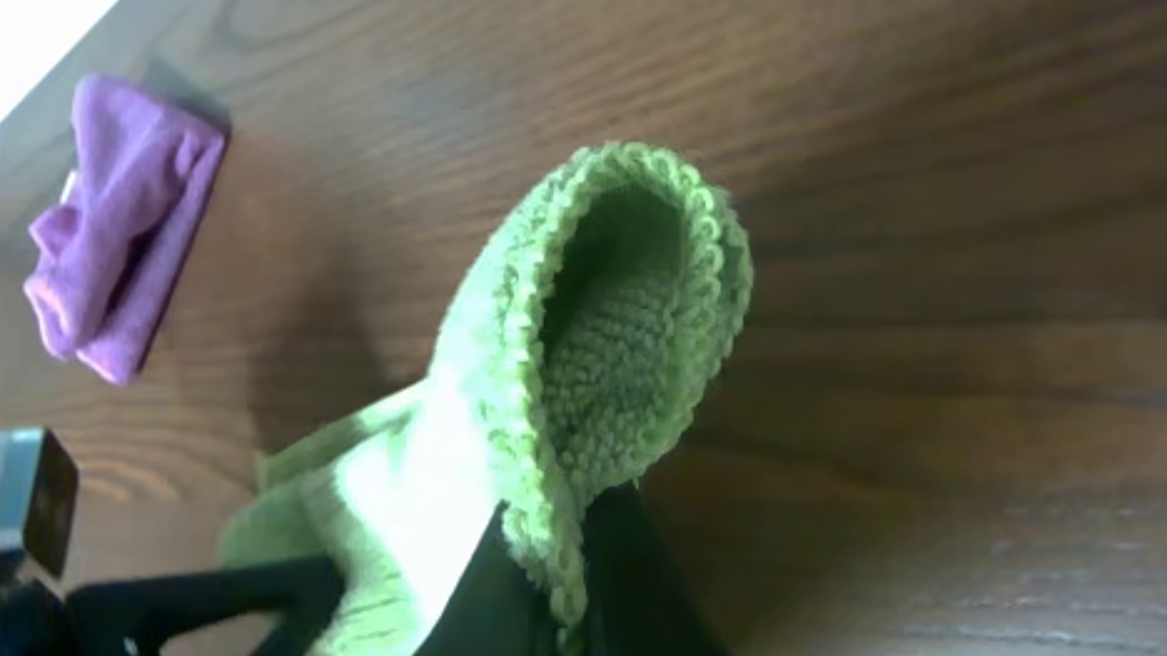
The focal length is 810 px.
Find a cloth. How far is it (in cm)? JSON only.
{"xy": [113, 235], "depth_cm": 39.3}
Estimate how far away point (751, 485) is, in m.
0.192
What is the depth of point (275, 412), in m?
0.341
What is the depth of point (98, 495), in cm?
45.9
